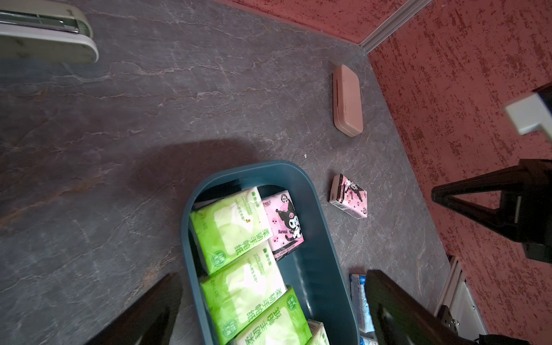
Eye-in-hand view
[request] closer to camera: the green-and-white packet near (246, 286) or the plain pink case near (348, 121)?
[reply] green-and-white packet
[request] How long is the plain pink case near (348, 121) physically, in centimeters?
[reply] 16.7
